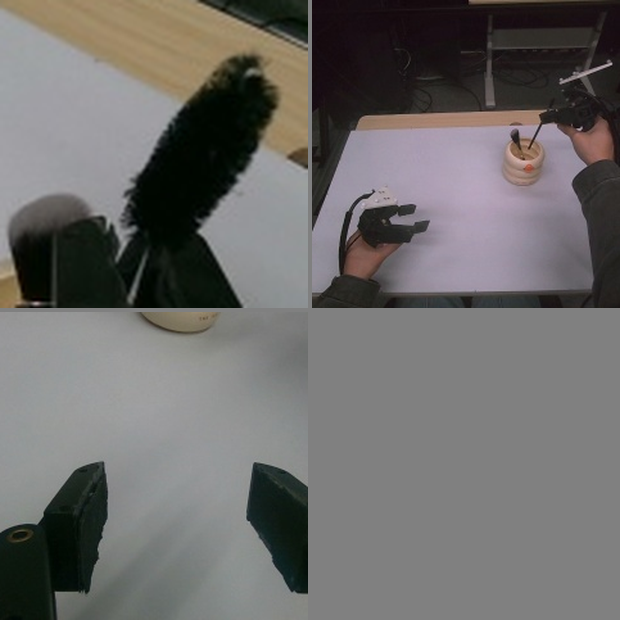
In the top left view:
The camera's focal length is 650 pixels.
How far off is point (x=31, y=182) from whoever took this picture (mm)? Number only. 347
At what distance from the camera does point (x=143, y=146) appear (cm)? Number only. 36.2
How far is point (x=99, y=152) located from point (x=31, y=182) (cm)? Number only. 4.1
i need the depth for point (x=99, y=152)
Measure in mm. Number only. 359
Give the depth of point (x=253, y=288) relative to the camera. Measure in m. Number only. 0.313
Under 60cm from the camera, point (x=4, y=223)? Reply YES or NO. YES.
